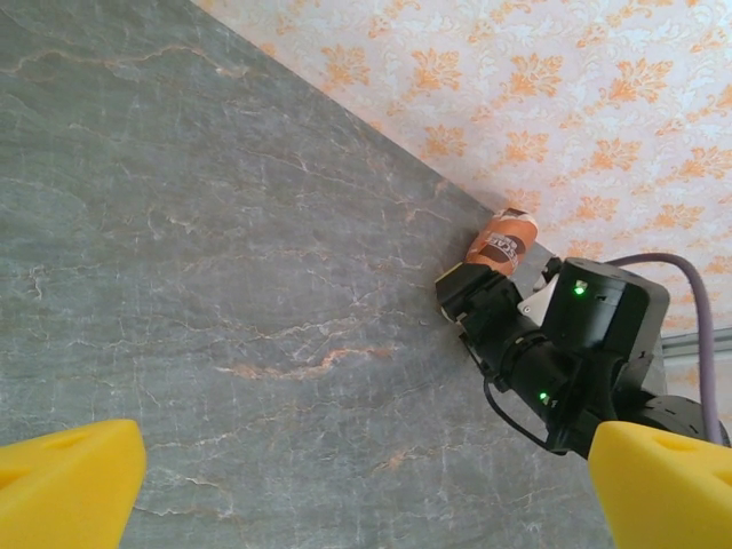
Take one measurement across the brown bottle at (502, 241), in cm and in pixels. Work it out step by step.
True span: about 5.4 cm
Edge pixels: (484, 229), (523, 255)
Span in pixels = sqrt((523 - 484)^2 + (255 - 229)^2) = 47 px
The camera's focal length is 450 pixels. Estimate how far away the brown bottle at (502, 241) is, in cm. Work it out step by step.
Distance from the camera = focal length * true span / span in pixels = 450 * 5.4 / 47 = 51.7 cm
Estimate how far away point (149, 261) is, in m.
0.338
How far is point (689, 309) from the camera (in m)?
0.735
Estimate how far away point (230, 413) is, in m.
0.341
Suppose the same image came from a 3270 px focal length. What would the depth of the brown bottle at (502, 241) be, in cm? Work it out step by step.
Distance from the camera = focal length * true span / span in pixels = 3270 * 5.4 / 47 = 375.7 cm
